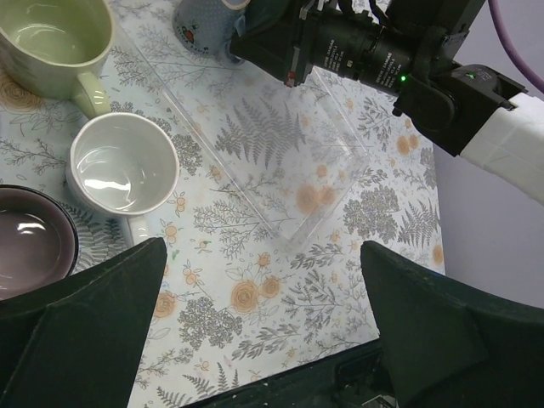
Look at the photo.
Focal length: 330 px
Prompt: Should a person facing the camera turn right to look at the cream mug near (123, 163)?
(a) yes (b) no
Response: a

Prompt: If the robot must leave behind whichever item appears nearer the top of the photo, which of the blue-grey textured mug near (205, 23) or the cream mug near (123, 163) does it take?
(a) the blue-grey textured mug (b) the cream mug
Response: b

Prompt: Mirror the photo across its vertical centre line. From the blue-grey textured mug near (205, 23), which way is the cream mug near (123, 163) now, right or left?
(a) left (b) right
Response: b

